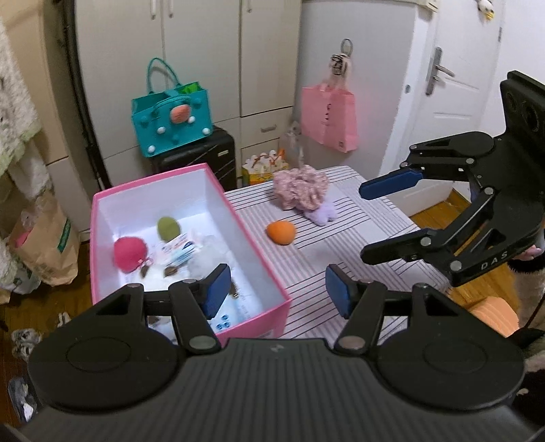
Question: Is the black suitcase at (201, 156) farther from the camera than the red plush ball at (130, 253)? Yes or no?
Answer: yes

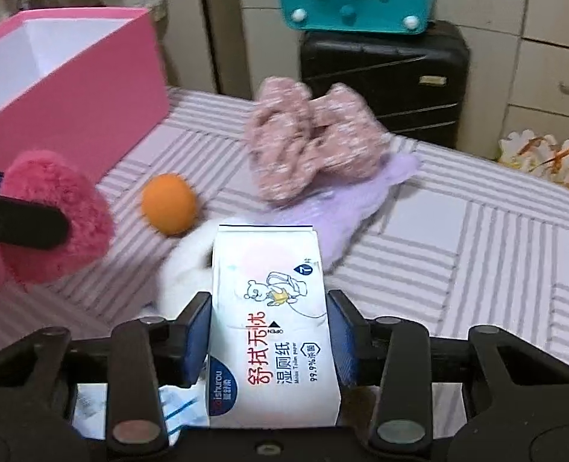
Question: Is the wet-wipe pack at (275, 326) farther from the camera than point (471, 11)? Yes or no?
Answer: no

